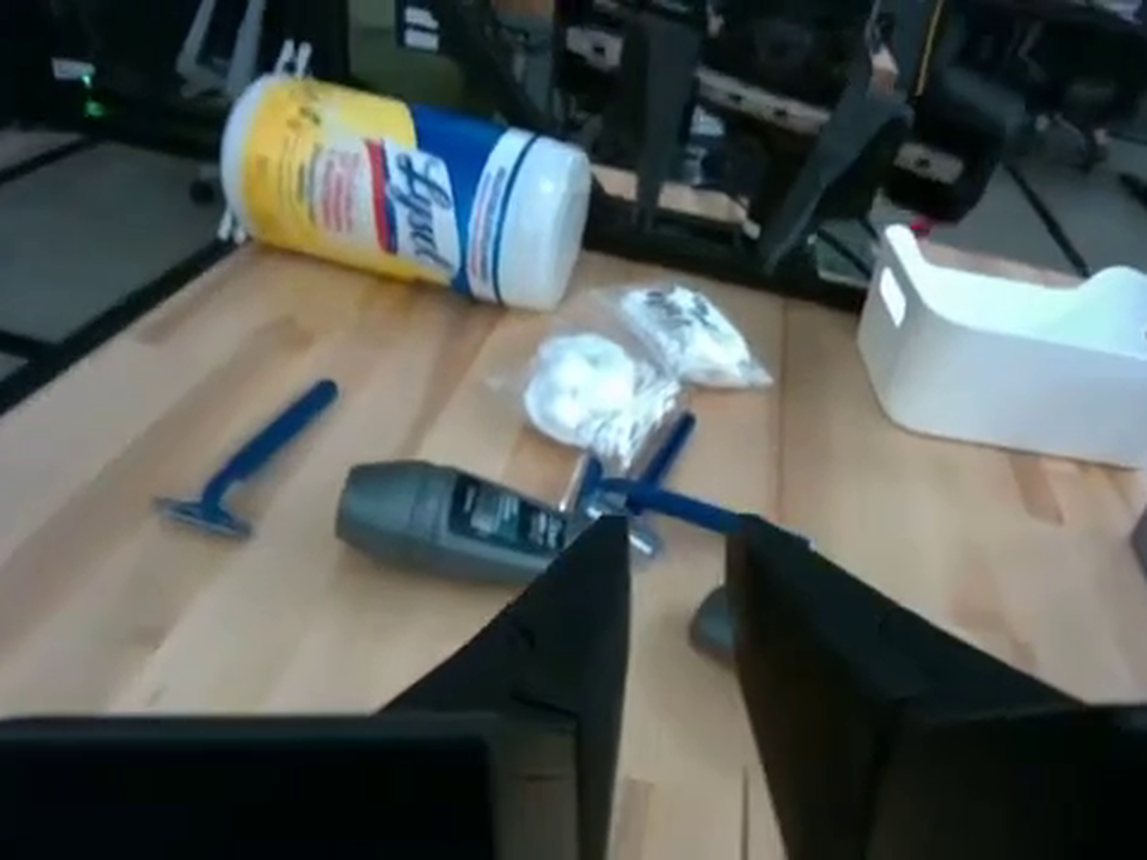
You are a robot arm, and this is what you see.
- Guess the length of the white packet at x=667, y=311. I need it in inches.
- I'd put the white packet at x=667, y=311 at 3.4in.
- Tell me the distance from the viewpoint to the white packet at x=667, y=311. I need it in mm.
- 461mm, roughly.
